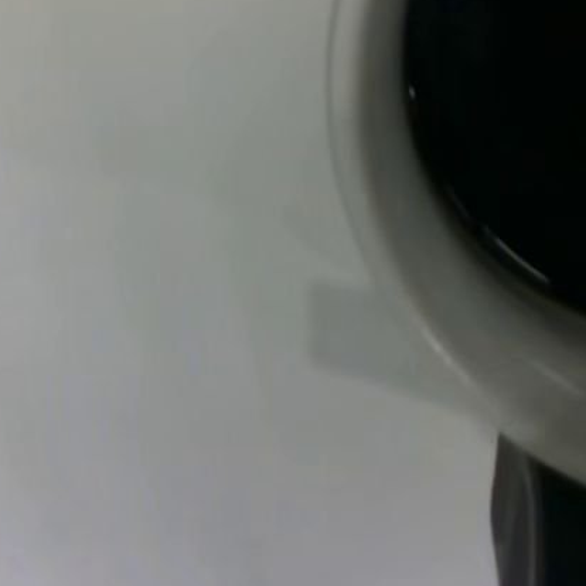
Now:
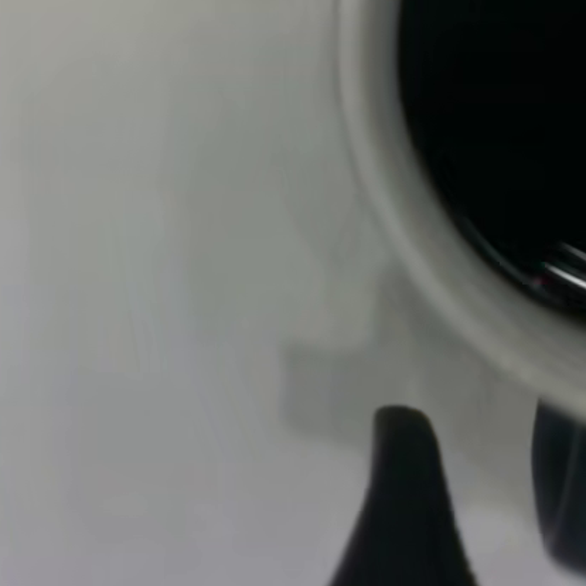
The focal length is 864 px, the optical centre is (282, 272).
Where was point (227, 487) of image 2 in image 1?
out of view
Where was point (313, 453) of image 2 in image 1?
out of view
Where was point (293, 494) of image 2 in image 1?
out of view
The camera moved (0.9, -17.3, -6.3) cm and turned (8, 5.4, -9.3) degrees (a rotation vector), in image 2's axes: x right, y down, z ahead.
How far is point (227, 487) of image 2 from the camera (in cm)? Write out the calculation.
In image 1: out of view, so can't triangulate
Estimated depth ≈ 22.8 cm
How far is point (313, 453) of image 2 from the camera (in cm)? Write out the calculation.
In image 1: out of view, so can't triangulate
Estimated depth ≈ 21.8 cm
